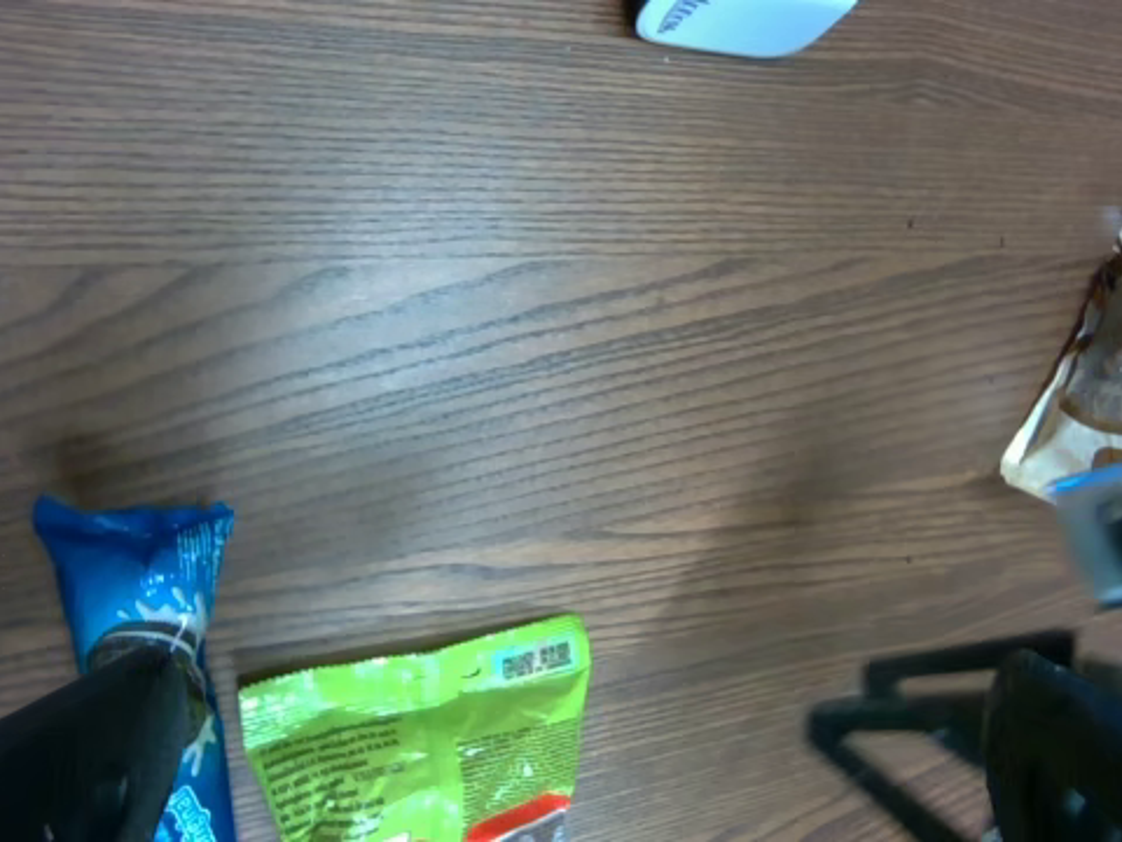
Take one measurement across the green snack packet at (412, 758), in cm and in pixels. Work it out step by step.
Real size ≈ 13.2 cm
Opposite edges: (263, 790), (578, 723)
Size in the image = sqrt((578 - 263)^2 + (790 - 723)^2) = 322 px
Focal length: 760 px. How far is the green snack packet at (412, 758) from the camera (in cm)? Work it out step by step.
Depth = focal length * real size / size in the image = 760 * 13.2 / 322 = 31.2 cm
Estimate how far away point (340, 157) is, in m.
0.294
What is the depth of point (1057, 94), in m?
0.433
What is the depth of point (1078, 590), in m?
0.465
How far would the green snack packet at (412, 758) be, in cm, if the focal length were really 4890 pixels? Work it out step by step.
Depth = focal length * real size / size in the image = 4890 * 13.2 / 322 = 200.5 cm
